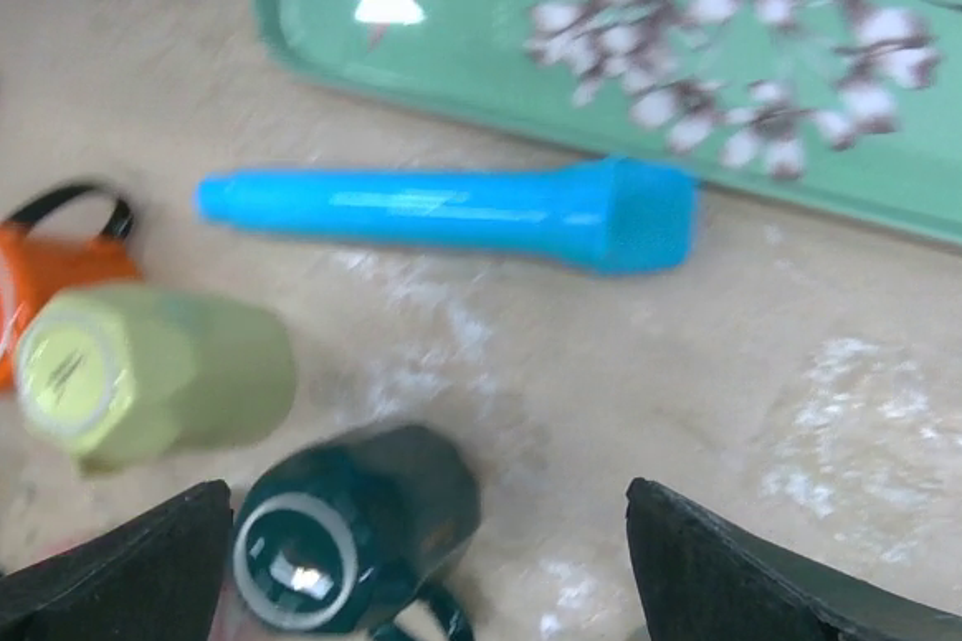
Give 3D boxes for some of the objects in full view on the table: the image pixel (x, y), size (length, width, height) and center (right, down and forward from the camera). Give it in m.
1. light green cup: [118, 374], [0.073, 0.070, 0.111], [-0.139, 0.024, 0.321] m

